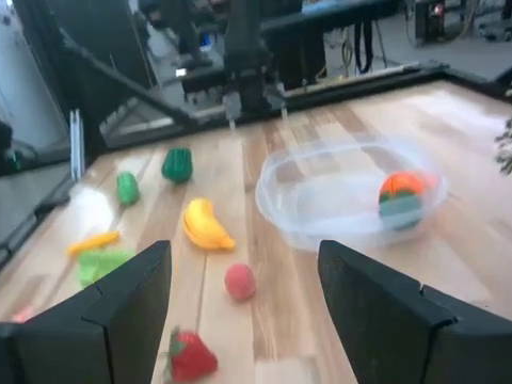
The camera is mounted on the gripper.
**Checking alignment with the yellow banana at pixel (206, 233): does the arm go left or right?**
left

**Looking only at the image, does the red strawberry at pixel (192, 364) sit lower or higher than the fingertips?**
lower

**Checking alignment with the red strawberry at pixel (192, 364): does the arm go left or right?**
left

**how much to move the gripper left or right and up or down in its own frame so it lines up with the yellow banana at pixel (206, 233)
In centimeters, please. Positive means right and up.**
-1.9, -11.0

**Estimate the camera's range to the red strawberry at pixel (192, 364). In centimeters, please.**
23.8

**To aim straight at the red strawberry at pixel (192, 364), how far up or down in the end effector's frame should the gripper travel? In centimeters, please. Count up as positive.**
-13.7

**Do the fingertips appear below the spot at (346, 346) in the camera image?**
no

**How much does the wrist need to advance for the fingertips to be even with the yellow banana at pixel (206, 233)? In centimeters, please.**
23.3

